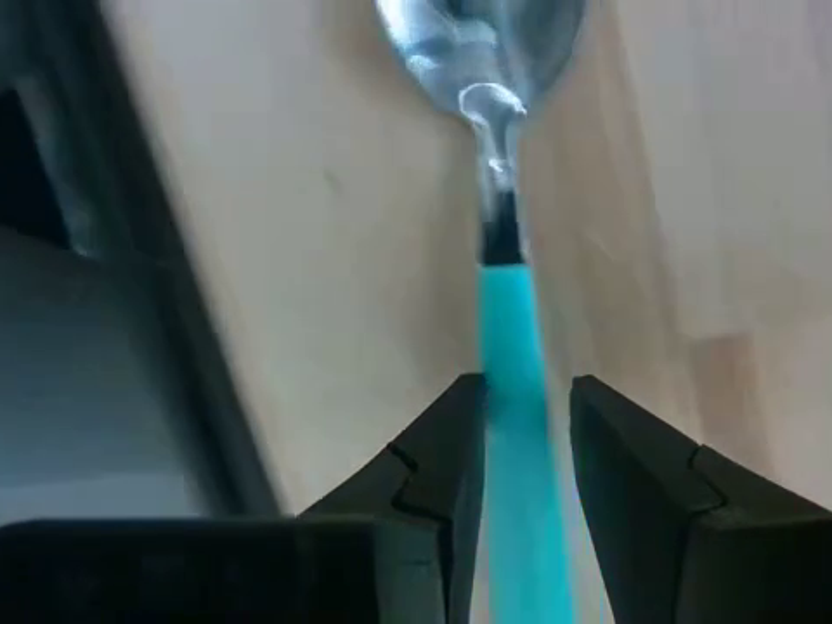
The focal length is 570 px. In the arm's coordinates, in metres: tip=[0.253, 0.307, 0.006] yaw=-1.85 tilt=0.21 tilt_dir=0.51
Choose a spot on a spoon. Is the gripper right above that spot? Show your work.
Spoon: at (482, 49)
Going straight down, the gripper lands at: (538, 401)
Error right in the image: about -0.012 m
Error up in the image: about 0.066 m
Image right, in the arm's axes = (cos(yaw), sin(yaw)) = (cos(-1.85), sin(-1.85)) = (-0.276, -0.961)
Image up, in the arm's axes = (-sin(yaw), cos(yaw)) = (0.961, -0.276)
Move = error right * image right + error up * image up = -0.012 * (-0.276, -0.961) + 0.066 * (0.961, -0.276) = (0.067, -0.007) m
Goal = tip + move = (0.253, 0.307) + (0.067, -0.007) = (0.320, 0.300) m
Distance to move = sqrt(0.067^2 + (-0.007)^2) = 0.067 m
Lined up (within 0.02 m)? 0.067 >= 0.02, so no
